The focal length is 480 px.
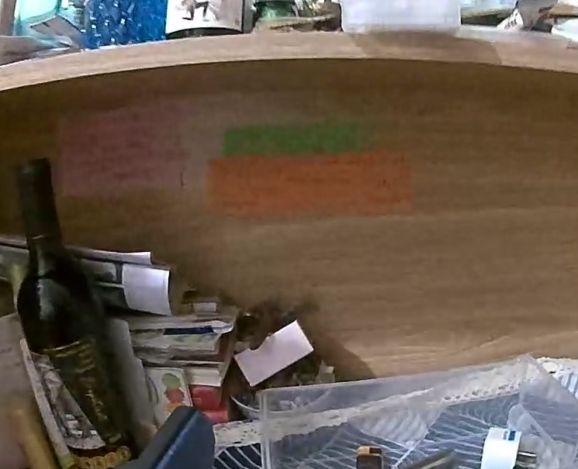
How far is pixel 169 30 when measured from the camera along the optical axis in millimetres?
281

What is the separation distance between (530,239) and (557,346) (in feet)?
0.500

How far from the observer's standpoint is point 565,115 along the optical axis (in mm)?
452

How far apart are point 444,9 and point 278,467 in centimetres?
37.7

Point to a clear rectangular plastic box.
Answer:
[435, 465]

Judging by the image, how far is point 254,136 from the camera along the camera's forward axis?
0.470m

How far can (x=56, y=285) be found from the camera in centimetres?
32.3

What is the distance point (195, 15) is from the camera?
0.891 feet

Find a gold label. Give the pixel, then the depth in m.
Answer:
(85,394), 0.325 m

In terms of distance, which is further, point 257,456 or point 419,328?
point 419,328

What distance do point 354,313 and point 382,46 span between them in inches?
12.88

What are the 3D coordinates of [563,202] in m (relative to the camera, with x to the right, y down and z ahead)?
(0.308, -0.041, 0.476)

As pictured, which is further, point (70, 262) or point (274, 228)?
point (274, 228)

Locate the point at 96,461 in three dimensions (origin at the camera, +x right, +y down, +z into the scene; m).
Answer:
(-0.168, 0.175, 0.336)

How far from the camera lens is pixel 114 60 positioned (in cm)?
24.9

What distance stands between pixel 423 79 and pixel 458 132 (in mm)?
123

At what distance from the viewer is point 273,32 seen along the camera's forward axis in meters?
0.246

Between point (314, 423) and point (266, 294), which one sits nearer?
point (314, 423)

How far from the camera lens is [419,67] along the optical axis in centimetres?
28.4
